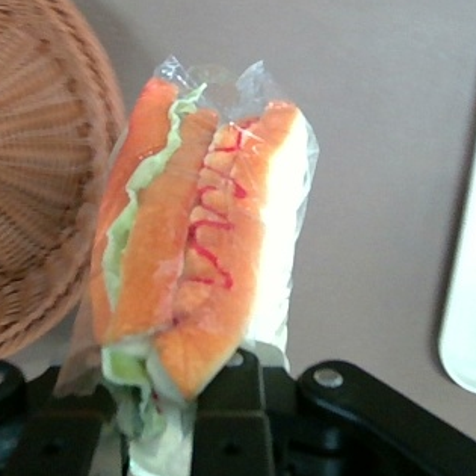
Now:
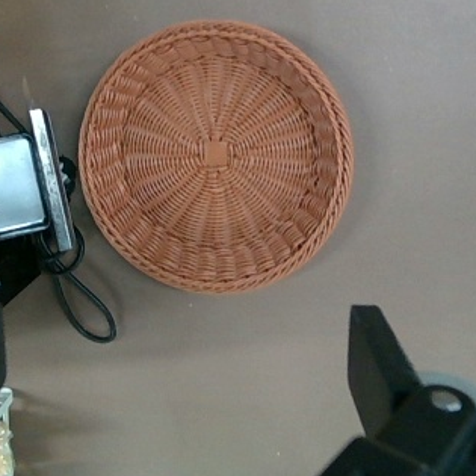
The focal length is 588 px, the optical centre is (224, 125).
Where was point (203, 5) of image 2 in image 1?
out of view
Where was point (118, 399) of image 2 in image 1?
out of view
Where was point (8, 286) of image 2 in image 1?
out of view
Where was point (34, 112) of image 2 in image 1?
out of view
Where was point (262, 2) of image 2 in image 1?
out of view
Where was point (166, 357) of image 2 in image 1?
out of view
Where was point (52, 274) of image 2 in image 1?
out of view
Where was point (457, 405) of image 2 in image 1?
on the gripper
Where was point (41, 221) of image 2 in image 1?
out of view
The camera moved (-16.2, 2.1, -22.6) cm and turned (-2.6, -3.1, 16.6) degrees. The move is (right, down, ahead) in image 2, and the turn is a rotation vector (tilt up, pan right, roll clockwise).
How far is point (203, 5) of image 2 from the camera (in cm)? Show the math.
Match in image 1: out of view, so can't triangulate
Depth ≈ 65.9 cm
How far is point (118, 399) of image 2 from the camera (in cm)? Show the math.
Match in image 1: out of view, so can't triangulate
Depth ≈ 71.7 cm
